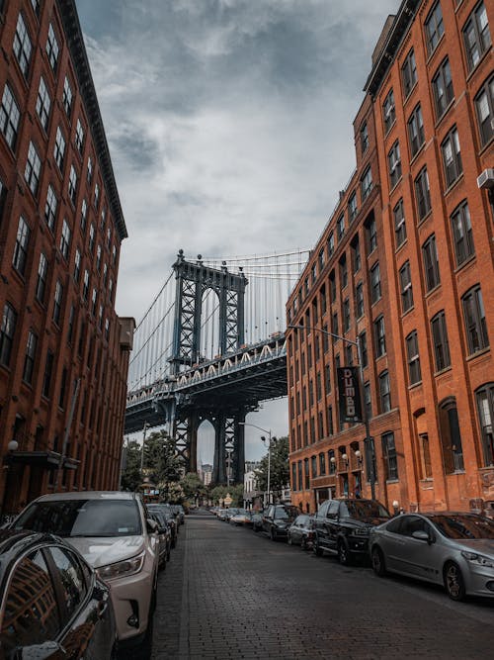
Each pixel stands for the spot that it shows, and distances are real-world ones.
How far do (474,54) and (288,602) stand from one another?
2115cm

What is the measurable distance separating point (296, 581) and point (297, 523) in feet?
35.7

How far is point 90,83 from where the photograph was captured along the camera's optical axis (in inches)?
1218

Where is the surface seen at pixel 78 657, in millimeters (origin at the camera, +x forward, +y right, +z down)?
(2729, -839, 1630)

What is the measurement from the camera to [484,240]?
19.1 metres

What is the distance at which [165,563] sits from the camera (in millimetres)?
15602

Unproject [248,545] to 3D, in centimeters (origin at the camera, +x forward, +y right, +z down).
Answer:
(2319, 6, 912)

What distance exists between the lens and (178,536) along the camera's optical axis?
102 feet

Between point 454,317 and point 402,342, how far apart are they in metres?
5.49

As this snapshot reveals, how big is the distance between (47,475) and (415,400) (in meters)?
17.3

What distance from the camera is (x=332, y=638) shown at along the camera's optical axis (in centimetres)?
682

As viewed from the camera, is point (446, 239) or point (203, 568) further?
point (446, 239)

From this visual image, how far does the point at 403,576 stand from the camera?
1253 centimetres

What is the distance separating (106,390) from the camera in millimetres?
42219

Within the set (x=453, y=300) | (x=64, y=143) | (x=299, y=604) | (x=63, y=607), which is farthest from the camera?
(x=64, y=143)

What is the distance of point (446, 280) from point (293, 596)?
1536 centimetres

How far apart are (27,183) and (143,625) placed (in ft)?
67.0

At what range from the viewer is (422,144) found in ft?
83.2

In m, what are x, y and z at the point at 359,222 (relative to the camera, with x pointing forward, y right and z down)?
(34.16, 7.00, -6.72)

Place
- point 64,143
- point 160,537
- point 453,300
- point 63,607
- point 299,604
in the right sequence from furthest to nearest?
point 64,143 > point 453,300 > point 160,537 > point 299,604 > point 63,607

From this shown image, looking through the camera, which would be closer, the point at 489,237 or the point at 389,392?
the point at 489,237

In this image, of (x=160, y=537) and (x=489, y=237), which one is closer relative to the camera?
(x=160, y=537)

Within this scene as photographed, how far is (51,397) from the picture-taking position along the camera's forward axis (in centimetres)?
2614
